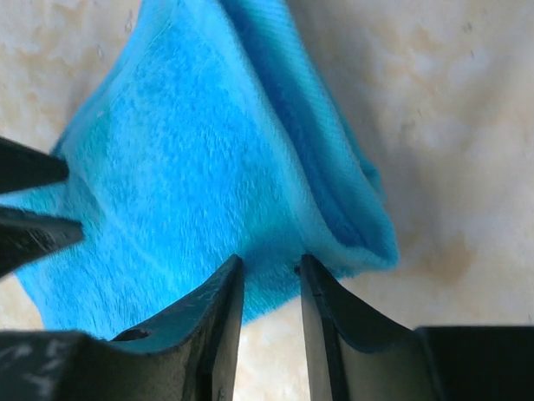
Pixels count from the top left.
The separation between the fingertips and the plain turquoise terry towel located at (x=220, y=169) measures 4.4cm.
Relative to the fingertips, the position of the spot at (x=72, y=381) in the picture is lower.
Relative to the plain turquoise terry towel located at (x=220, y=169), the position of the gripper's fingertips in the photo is lower.
